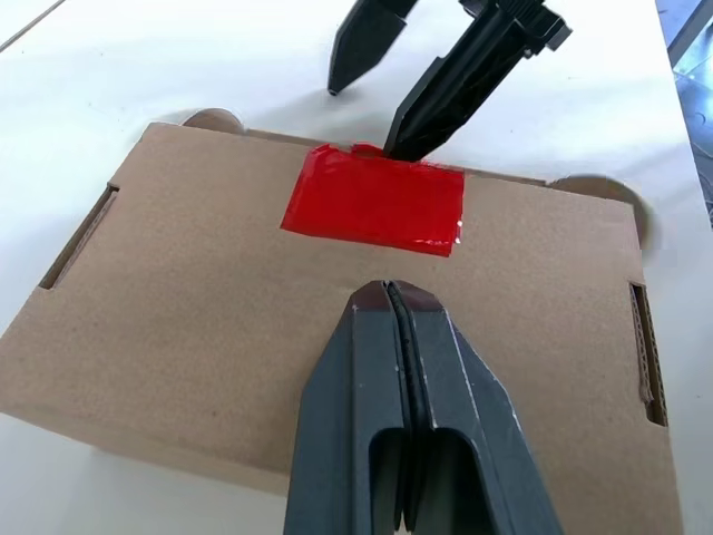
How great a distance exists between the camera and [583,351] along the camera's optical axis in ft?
0.34

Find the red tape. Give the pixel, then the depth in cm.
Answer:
[374,205], 12.7 cm

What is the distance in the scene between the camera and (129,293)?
0.354ft

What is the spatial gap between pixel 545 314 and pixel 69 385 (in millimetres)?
110

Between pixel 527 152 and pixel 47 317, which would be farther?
pixel 527 152

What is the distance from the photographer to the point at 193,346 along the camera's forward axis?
101mm

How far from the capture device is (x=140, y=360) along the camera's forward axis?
0.322 feet

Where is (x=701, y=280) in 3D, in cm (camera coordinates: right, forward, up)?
(12.9, 16.2, -0.4)

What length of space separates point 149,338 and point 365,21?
0.16 m

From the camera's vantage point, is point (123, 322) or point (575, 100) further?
point (575, 100)

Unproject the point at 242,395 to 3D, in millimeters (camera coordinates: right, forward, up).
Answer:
(-24, 94, -27)

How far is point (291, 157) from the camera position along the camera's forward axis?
138 millimetres

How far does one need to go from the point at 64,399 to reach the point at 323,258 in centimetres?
6.6

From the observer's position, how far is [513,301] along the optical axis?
109mm

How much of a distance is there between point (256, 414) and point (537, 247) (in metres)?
0.08

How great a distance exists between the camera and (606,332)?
0.344 feet

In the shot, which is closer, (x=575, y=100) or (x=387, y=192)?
(x=387, y=192)

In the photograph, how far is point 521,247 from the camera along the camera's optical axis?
11.9 centimetres
